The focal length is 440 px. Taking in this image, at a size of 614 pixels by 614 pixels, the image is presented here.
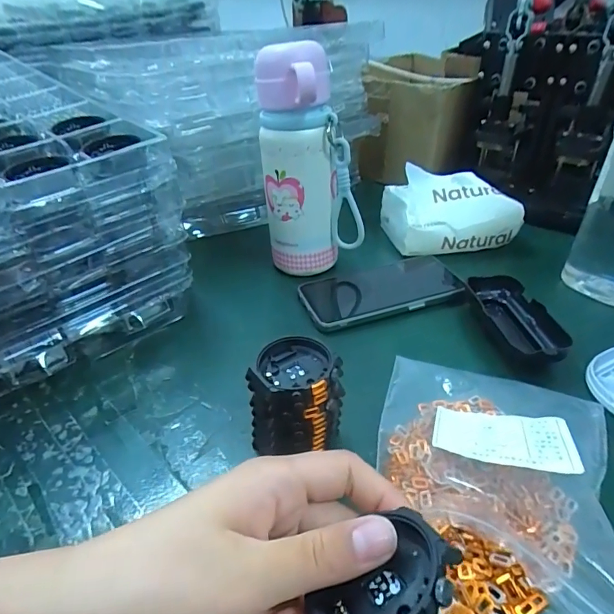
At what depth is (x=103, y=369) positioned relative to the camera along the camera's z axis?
37.4 centimetres

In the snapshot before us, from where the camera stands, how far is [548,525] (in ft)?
0.830

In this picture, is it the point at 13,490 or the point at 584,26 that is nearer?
the point at 13,490

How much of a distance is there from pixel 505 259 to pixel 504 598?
0.374 metres

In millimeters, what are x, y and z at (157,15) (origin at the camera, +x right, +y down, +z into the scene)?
(-295, -575, 868)

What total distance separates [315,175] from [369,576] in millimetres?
343

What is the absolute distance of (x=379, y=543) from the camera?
0.535 feet

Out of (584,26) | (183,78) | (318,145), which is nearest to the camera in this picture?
(318,145)

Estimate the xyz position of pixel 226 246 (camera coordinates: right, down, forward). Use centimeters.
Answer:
(-10.2, -7.7, 56.1)

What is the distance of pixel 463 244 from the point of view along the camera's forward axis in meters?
0.503

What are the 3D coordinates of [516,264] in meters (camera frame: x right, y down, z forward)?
(0.239, -0.049, 0.503)

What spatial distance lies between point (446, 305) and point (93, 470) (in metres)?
0.332

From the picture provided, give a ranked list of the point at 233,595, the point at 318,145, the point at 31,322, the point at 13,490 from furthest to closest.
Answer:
the point at 318,145, the point at 31,322, the point at 13,490, the point at 233,595

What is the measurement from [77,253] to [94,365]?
0.319 ft

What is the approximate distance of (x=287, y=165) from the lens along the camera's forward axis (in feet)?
1.343

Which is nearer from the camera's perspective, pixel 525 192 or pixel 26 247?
pixel 26 247

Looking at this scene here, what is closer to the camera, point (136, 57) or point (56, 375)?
point (56, 375)

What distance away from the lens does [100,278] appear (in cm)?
36.6

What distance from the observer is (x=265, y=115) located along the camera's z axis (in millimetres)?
411

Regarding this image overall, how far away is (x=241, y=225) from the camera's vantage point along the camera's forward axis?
23.16 inches

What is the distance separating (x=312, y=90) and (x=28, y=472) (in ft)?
1.163

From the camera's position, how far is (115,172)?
0.335m

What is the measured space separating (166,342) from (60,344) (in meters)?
0.085
